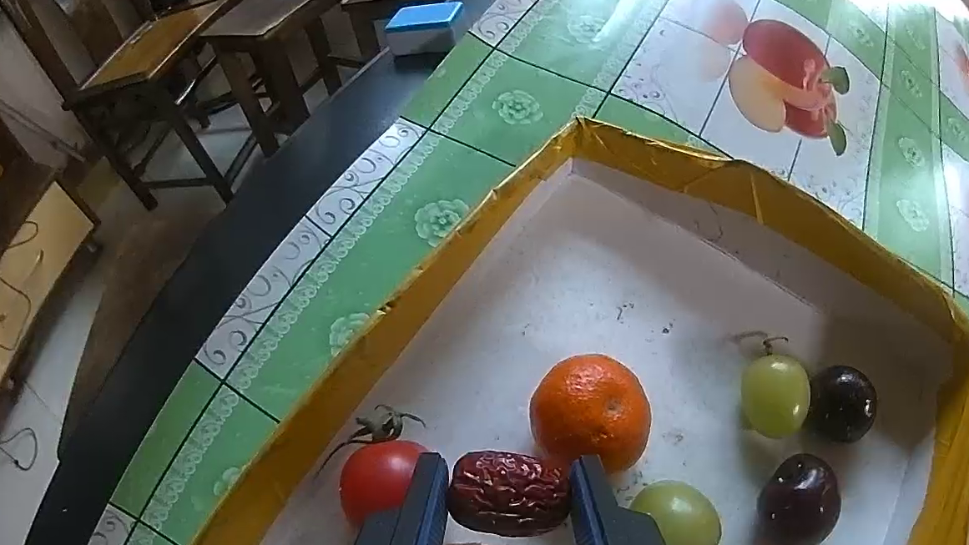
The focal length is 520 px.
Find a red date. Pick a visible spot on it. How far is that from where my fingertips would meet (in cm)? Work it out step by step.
Where the fingertips would meet: at (505, 482), depth ≈ 13.1 cm
Red date: at (514, 495), depth ≈ 11.2 cm
Ahead = object depth − fingertip depth = 11.2 − 13.1 = -1.9 cm
Right of the fingertips ≈ 0.2 cm
Down from the fingertips ≈ -0.2 cm
Straight-line distance = √(ahead² + right² + down²) = √((-1.9)² + 0.2² + (-0.2)²) = 1.9 cm
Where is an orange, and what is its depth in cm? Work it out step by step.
Pixel: (588, 408)
Opposite edges: (532, 396), (650, 424)
Span in the image = √((650 − 532)² + (424 − 396)²) = 121 px
Actual span ≈ 3.4 cm
Depth = focal length × actual span / span in the image = 520 × 3.4 / 121 = 14.6 cm
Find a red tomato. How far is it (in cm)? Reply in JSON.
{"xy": [375, 476], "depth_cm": 13.2}
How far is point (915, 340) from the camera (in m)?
0.152
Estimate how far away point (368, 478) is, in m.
0.132
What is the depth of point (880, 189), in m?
0.211
